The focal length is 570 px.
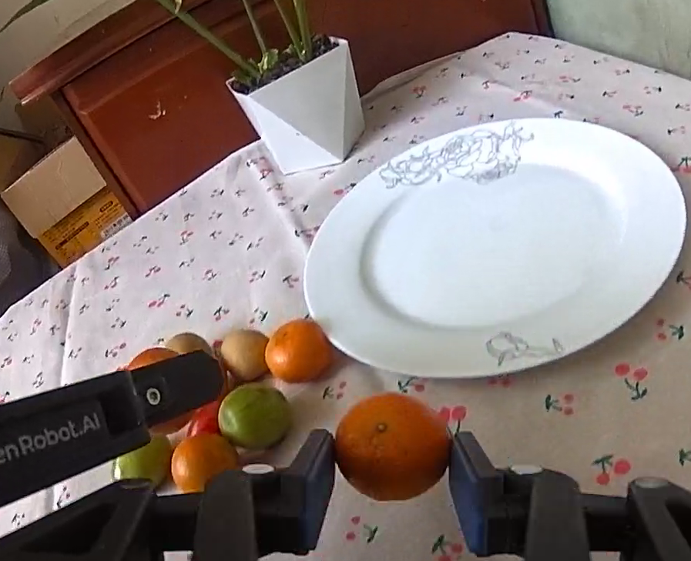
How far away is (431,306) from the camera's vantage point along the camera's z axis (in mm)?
273

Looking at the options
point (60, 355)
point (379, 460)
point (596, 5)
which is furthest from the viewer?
point (596, 5)

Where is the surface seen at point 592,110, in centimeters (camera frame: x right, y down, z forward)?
(16.5, -11.7, 35.2)

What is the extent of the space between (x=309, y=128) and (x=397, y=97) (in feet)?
0.38

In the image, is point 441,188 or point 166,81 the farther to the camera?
point 166,81

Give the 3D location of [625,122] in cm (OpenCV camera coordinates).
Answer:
(17.6, -10.3, 32.6)

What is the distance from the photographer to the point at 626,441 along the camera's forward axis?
189 mm

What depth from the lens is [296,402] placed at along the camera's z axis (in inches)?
10.52

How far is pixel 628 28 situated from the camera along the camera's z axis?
1.381ft

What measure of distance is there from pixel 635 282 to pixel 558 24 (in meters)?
0.41

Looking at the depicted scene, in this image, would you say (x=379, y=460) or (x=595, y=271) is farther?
(x=595, y=271)

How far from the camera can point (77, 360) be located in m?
0.37

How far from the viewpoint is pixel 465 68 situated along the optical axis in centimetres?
47.6

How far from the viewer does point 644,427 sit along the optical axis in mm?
190

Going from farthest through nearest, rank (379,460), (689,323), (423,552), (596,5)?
(596,5), (689,323), (423,552), (379,460)

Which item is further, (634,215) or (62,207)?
(62,207)

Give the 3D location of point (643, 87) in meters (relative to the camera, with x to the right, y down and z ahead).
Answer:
(0.207, -0.140, 0.350)

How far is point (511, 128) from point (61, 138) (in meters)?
0.63

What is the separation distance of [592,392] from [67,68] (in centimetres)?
43.2

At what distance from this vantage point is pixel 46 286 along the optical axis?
483 mm

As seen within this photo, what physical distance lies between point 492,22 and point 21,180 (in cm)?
52.1

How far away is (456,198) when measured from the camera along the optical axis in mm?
329

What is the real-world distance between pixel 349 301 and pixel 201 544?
22.1 cm
